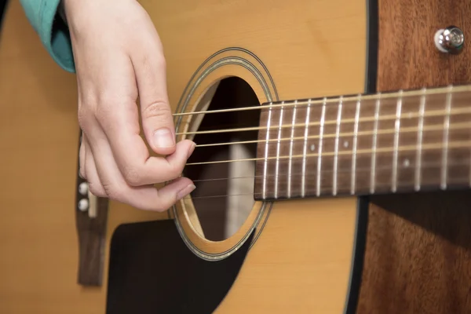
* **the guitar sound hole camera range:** 53.1 cm
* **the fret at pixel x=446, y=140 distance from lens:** 39.4 cm
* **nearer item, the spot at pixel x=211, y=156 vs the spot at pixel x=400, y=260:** the spot at pixel x=400, y=260
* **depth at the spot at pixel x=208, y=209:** 54.6 cm
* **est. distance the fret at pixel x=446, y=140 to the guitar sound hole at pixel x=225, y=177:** 17.4 cm
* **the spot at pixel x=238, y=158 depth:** 54.7 cm
